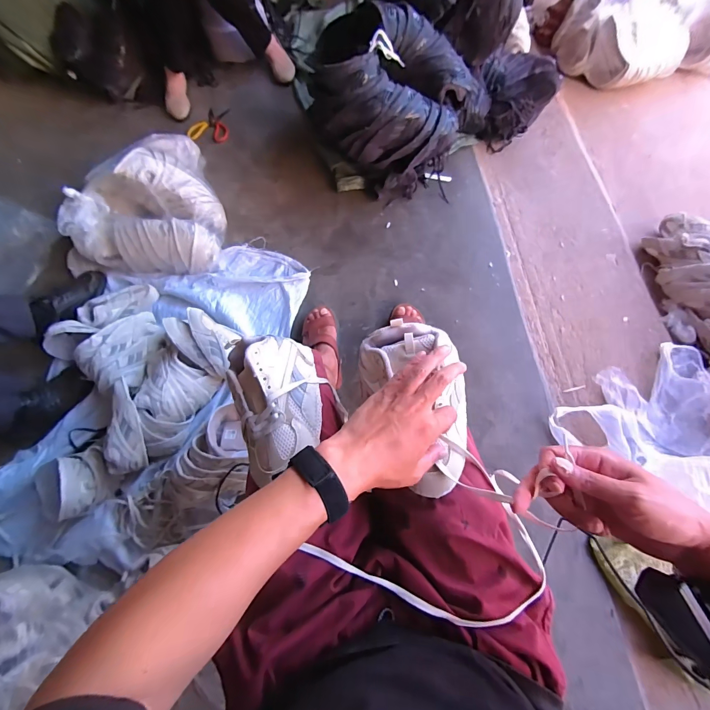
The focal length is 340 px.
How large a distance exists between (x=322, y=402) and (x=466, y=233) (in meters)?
0.847

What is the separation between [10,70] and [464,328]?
5.961 ft

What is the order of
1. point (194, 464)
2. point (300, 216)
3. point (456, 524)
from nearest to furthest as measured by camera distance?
point (456, 524)
point (194, 464)
point (300, 216)

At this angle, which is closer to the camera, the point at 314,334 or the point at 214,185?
the point at 314,334

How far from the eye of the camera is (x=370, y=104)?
0.860m

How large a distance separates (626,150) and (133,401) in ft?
5.892

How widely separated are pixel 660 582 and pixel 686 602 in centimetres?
1.8

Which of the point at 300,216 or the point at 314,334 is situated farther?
the point at 300,216

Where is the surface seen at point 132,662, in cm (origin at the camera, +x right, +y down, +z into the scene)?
(-13.2, 18.2, 20.0)

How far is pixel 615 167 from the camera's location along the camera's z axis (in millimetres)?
1241

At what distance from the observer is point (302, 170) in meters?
1.157

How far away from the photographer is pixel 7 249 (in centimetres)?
98.7

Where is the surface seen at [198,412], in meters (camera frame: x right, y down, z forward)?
(-0.400, 0.147, 0.866)

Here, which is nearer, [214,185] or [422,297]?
[422,297]

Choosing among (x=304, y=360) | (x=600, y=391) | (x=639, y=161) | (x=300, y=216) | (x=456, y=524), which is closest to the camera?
(x=456, y=524)

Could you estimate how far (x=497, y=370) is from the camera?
905 mm

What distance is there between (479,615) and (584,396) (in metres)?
0.726

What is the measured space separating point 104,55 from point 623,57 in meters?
1.764

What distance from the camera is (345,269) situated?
3.364ft

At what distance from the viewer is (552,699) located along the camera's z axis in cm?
35.5

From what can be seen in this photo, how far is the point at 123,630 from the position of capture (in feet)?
0.693

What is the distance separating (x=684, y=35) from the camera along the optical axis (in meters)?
1.157

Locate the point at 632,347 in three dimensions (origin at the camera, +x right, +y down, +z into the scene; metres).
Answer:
(0.744, -0.021, 0.906)
